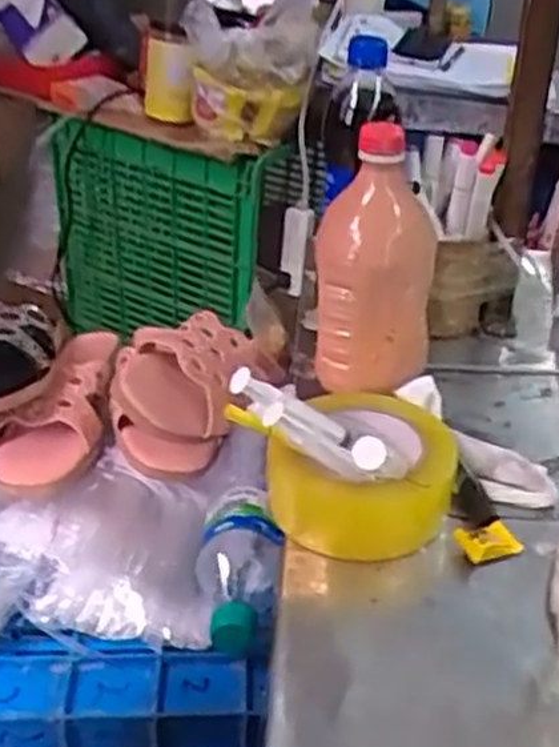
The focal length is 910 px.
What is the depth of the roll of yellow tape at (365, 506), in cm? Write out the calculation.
Endpoints: (265, 476), (456, 476)
True size ~ 12.8 cm
Size in pixels = 456 - 265 = 191 px
Distance from the camera = focal length * true size / size in pixels = 910 * 12.8 / 191 = 61.0 cm
